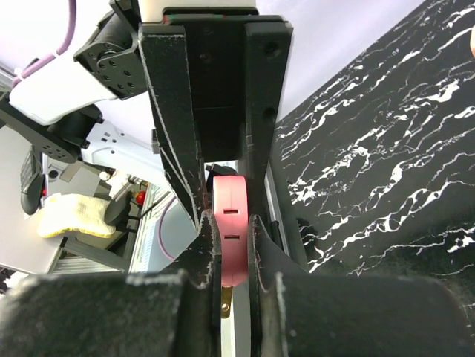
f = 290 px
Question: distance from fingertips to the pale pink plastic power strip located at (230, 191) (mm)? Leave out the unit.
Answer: 15

